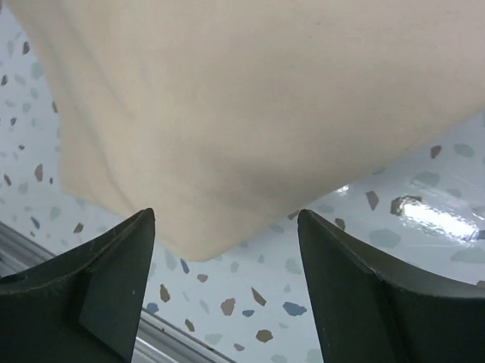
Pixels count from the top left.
- measured fingertip distance to the cloth at (x=247, y=86): 8.1 cm.
